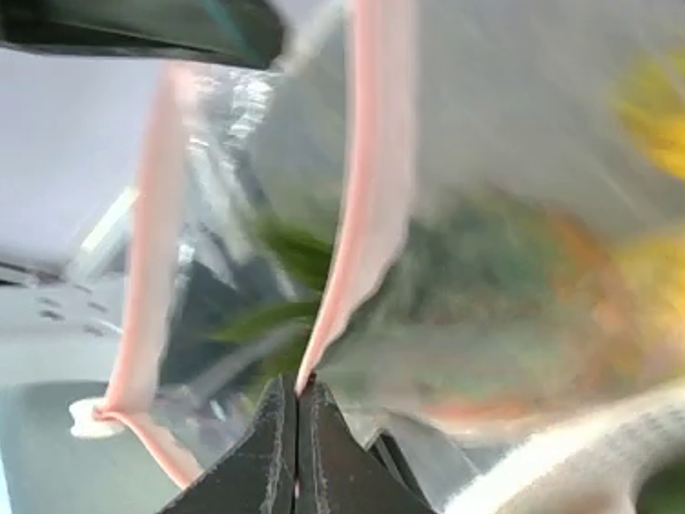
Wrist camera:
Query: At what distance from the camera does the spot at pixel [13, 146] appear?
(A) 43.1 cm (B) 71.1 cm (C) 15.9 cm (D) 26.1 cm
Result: B
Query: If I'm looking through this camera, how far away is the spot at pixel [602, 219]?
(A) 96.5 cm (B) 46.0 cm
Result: B
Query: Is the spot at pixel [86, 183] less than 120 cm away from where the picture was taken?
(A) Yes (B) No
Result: A
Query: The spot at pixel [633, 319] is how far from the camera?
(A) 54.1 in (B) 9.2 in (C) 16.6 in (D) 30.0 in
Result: C
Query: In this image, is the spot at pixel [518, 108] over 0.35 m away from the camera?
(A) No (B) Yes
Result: B
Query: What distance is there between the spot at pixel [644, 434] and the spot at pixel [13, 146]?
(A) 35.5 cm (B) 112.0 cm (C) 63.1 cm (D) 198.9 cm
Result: C
